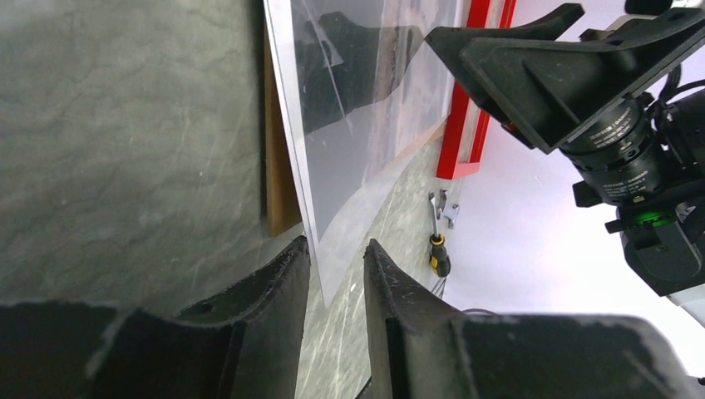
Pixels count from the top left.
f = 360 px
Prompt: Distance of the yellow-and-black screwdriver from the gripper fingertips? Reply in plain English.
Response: Around 402 mm, I'd say.

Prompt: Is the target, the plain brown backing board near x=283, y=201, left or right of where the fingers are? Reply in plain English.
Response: From what I can see, left.

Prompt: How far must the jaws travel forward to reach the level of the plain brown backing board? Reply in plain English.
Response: Close to 16 mm.

